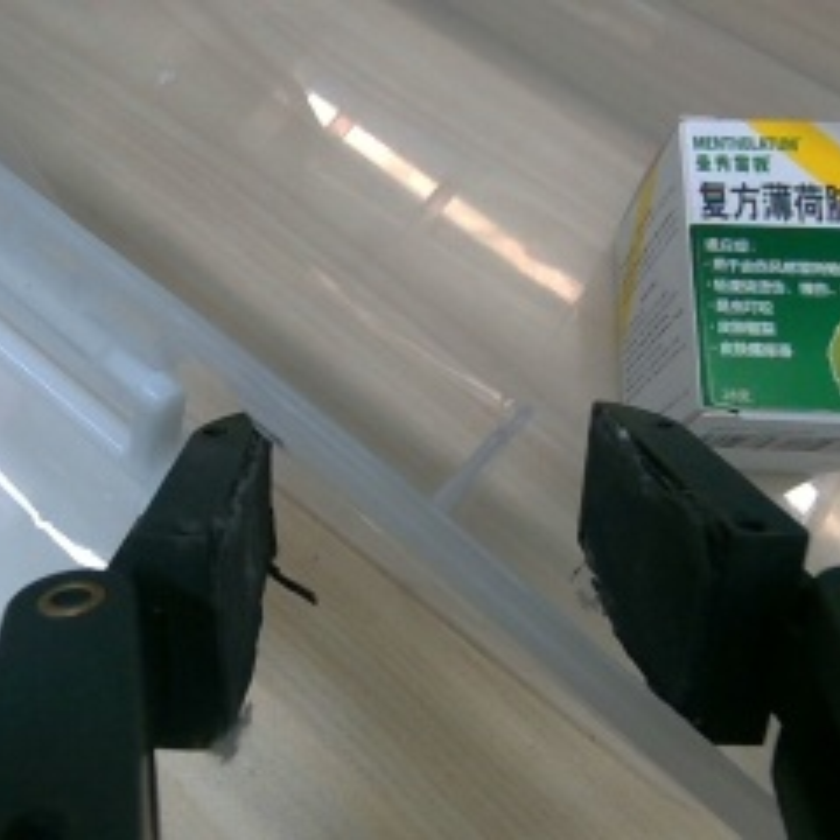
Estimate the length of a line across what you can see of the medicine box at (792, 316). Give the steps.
True size ~ 6.8 cm
Edges: (792, 120), (792, 467)
Apparent size = 467 - 120 = 347 px
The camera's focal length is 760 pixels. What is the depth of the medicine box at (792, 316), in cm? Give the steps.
Distance from the camera = focal length * true size / apparent size = 760 * 6.8 / 347 = 14.9 cm
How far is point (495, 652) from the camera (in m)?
0.169
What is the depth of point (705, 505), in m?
0.075
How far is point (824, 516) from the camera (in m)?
0.175
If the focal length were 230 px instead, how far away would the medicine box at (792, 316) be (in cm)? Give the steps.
Distance from the camera = focal length * true size / apparent size = 230 * 6.8 / 347 = 4.5 cm
